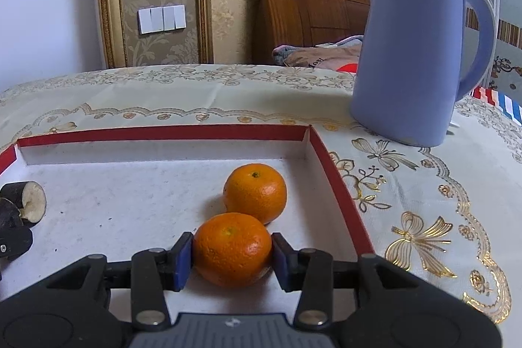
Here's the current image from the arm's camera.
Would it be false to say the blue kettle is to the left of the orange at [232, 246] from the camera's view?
yes
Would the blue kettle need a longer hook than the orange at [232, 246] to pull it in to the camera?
yes
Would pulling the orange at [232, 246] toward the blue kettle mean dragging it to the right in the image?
yes
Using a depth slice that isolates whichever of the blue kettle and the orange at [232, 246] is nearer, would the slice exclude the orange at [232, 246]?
no
